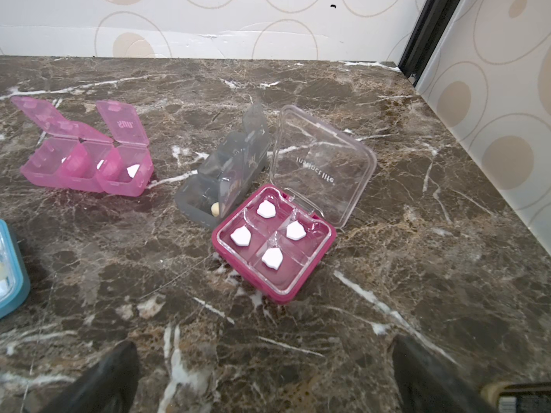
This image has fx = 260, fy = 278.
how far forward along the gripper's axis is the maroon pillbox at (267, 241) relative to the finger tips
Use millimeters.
92
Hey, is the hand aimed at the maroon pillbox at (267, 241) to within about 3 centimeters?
Yes.
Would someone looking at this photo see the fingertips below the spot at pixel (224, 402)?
No.
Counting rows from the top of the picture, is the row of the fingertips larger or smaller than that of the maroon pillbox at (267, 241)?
Larger.
